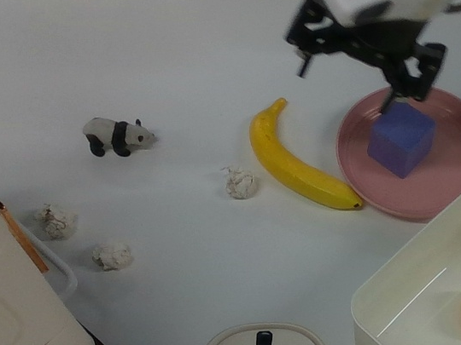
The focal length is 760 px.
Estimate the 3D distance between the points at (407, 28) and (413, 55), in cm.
6.6
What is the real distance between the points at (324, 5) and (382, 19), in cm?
7.8
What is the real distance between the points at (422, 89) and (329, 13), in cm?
11.6
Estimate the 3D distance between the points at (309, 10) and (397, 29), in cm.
9.1
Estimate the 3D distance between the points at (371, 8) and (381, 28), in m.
0.053
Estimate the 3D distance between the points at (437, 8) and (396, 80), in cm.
11.4
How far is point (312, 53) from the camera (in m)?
0.739
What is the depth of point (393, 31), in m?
0.650
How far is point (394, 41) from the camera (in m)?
0.664
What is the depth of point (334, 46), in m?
0.715
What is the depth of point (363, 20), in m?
0.652
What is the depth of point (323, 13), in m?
0.699
